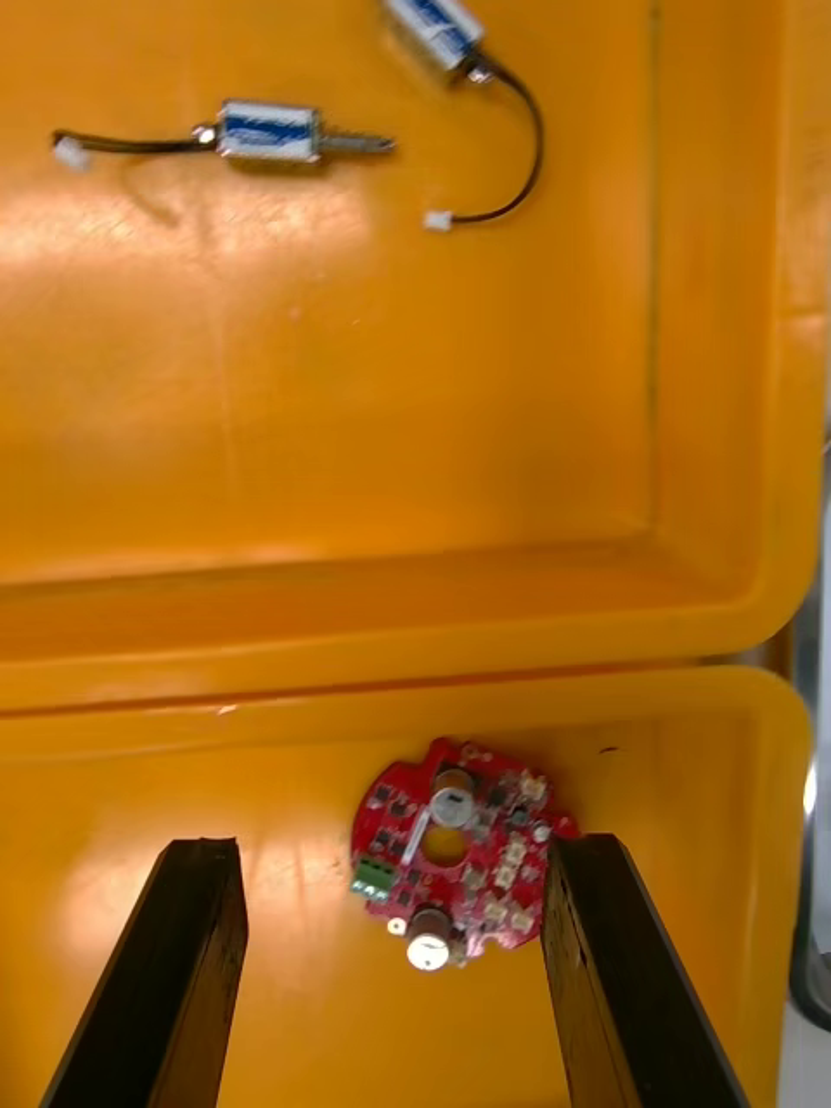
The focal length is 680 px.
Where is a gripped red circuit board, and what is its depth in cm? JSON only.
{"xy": [506, 821], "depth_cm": 26.6}
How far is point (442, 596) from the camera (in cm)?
21.5
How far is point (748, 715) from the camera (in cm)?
20.2
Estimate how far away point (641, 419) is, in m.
0.246
